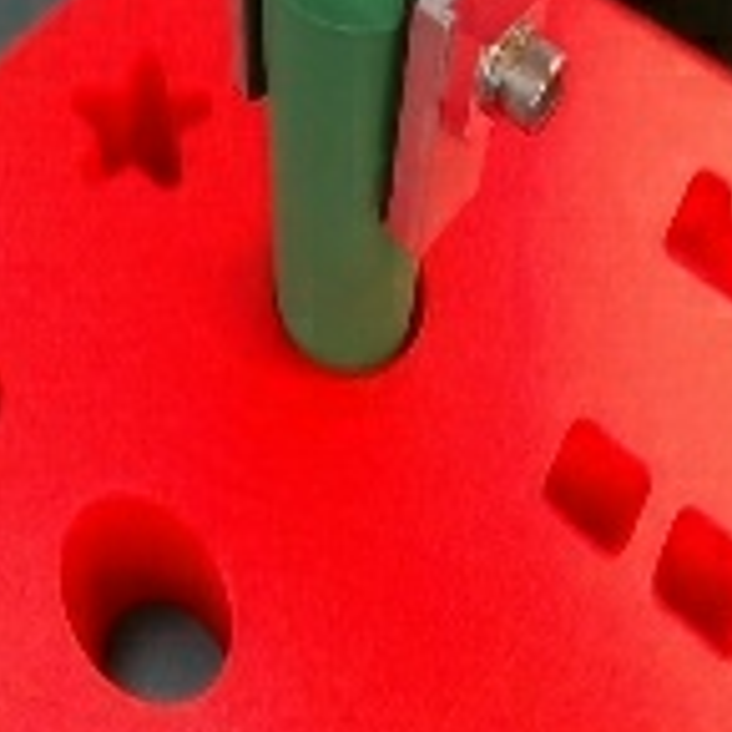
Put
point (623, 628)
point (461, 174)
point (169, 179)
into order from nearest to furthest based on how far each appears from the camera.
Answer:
point (461, 174) < point (623, 628) < point (169, 179)

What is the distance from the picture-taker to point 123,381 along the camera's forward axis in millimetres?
167

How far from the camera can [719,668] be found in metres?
0.16

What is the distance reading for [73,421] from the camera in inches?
6.37

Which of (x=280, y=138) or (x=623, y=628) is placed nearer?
(x=280, y=138)

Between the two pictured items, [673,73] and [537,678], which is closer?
[537,678]

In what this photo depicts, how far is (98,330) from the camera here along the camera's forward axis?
0.17 metres

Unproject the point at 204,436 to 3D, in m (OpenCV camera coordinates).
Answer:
(-0.034, 0.011, 0.164)

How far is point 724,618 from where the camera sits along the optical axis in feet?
0.56

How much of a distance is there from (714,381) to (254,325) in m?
0.10

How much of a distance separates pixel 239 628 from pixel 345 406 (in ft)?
0.14

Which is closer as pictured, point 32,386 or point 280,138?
point 280,138

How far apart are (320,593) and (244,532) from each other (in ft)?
0.06

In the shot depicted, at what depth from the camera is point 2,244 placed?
0.18 meters

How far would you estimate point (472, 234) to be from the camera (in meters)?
0.19

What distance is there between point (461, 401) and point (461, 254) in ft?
0.10

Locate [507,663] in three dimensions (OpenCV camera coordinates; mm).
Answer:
(26, 41, 153)

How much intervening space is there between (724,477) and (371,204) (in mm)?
90

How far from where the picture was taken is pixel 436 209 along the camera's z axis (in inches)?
5.17

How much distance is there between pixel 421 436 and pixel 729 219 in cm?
9.5

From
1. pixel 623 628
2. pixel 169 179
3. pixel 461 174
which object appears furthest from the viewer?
pixel 169 179

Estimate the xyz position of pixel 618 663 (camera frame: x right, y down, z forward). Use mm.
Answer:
(47, 41, 155)

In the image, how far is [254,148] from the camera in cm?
19.6
